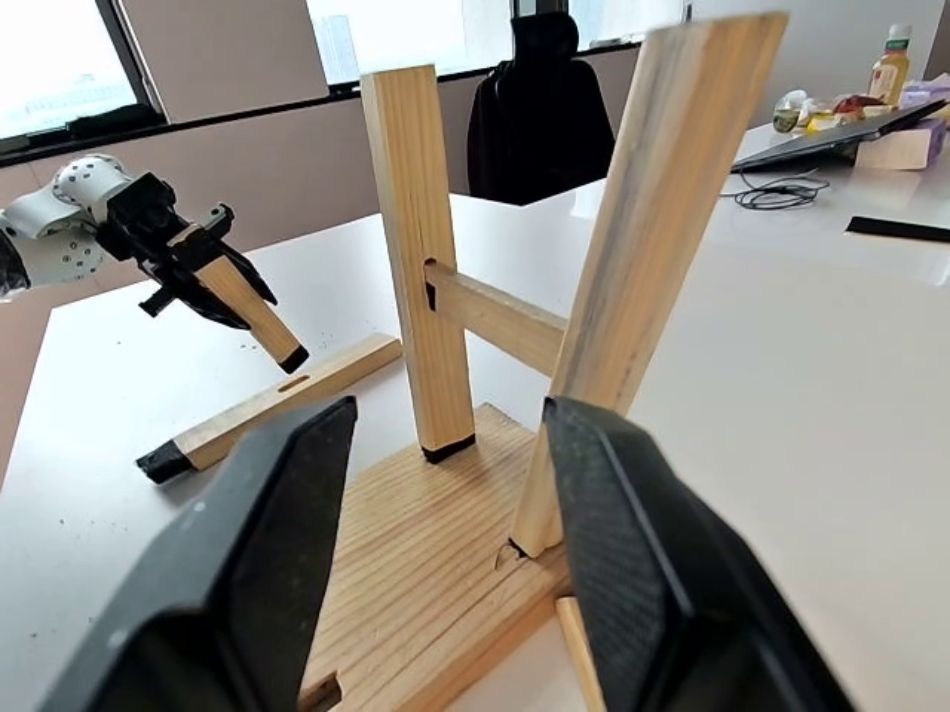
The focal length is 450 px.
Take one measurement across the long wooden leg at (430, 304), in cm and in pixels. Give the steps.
Real size ≈ 19.8 cm
Opposite edges: (396, 70), (452, 451)
Size in pixels = √((452 - 396)² + (451 - 70)²) = 385 px
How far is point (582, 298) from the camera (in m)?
0.144
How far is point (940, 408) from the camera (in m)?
0.287
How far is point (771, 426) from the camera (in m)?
0.298
